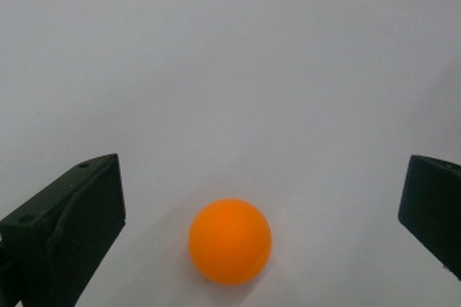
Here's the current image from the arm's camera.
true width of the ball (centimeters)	3.8
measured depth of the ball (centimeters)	12.7
